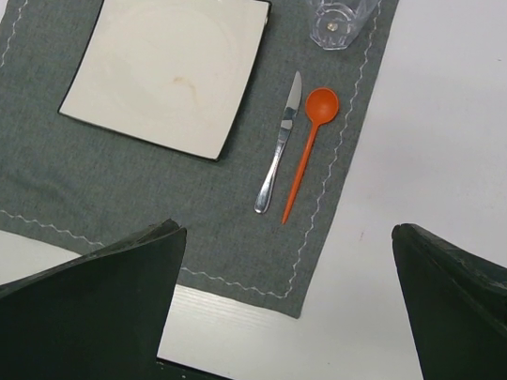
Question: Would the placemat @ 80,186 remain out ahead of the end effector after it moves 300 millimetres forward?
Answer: no

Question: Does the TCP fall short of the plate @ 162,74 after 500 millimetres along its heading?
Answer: no

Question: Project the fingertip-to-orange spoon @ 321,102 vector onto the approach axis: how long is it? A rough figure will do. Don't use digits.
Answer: two hundred ninety-one millimetres

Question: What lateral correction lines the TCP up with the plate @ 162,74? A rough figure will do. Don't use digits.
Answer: left one hundred sixty-five millimetres

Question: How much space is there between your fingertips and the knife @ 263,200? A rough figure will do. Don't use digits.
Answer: three hundred fifteen millimetres

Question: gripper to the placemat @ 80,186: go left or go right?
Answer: left

